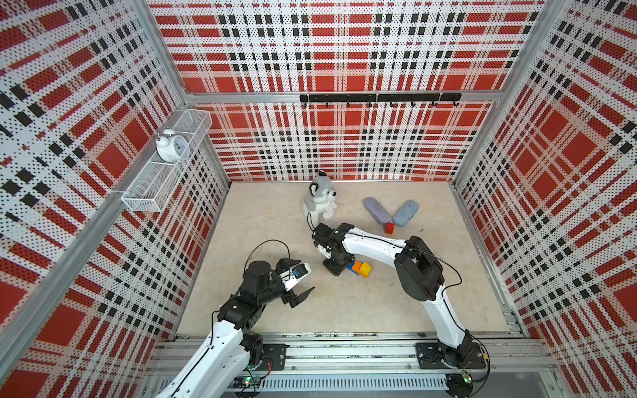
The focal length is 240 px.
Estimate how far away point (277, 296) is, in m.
0.683
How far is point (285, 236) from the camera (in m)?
1.042
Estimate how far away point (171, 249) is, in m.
0.849
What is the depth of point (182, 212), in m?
0.920
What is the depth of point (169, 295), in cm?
83.3
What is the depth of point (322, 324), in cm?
81.7
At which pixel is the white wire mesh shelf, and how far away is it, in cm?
(149, 191), 69.4 cm
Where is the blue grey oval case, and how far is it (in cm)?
(409, 208), 109.0 cm
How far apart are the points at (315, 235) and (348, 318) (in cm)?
30.8
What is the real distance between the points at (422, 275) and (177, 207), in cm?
85.7
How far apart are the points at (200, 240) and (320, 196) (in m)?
0.559
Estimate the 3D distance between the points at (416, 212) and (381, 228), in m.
0.189
